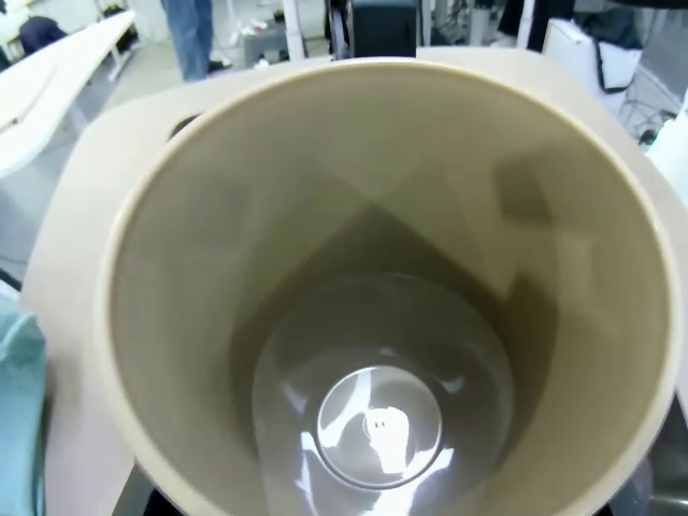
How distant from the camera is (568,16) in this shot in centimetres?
147.9

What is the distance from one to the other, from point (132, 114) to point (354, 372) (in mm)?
409

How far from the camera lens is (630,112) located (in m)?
1.730

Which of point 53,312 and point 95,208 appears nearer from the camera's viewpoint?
point 53,312

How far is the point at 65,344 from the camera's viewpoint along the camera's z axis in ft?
0.735

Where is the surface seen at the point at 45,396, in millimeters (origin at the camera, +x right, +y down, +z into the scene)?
(-204, 91, 201)

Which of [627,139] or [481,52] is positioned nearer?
[627,139]

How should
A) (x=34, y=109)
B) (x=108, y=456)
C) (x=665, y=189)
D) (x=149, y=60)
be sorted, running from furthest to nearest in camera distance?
(x=149, y=60)
(x=34, y=109)
(x=665, y=189)
(x=108, y=456)

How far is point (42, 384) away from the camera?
0.196 meters

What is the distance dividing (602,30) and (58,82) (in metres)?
2.079

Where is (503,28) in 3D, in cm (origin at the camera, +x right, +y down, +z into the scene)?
(104.2, -153.4, 207.6)

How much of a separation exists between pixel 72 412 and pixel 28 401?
1.44 inches

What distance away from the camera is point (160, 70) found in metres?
2.364

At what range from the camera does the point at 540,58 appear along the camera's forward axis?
1.373ft

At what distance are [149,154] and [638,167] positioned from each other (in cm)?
47.4

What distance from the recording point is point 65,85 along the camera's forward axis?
52.0 centimetres

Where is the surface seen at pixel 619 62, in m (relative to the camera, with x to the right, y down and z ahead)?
(1.347, -0.981, 1.380)

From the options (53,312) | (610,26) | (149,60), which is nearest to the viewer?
(53,312)

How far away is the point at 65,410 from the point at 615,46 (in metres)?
2.172

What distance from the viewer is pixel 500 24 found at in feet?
6.890

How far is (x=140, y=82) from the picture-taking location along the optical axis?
2302 millimetres

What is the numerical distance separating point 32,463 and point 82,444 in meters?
0.047
